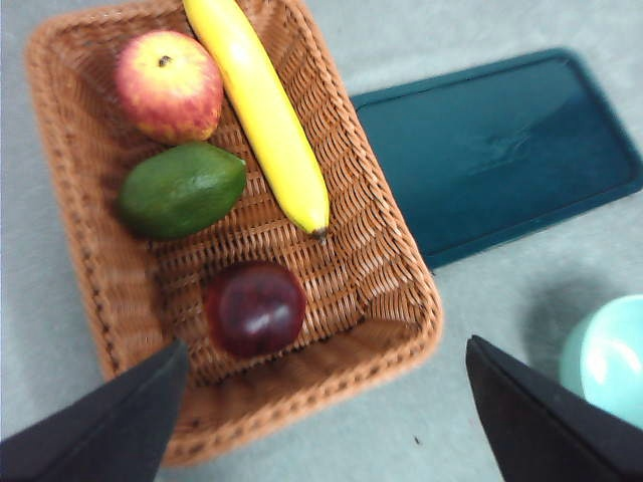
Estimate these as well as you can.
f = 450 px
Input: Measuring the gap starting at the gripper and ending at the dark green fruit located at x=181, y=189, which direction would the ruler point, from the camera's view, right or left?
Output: Left
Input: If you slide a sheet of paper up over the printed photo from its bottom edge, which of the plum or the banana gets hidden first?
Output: The plum
